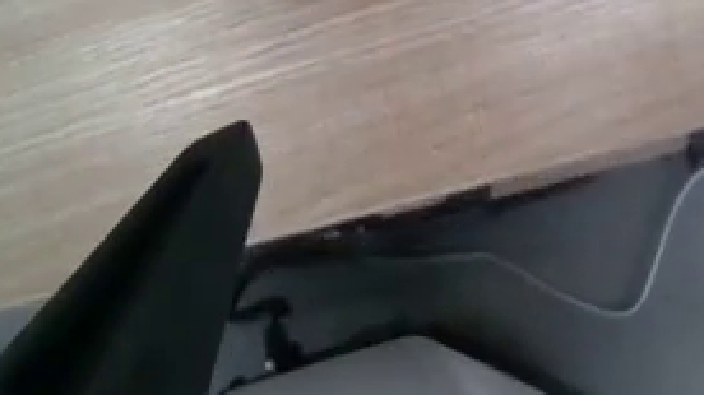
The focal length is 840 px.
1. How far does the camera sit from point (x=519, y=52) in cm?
31.6 cm
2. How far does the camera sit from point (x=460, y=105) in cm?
32.4 cm
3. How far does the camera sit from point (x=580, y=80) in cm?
30.9 cm
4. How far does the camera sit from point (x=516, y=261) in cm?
104.6 cm
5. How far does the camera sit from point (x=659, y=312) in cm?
98.3 cm
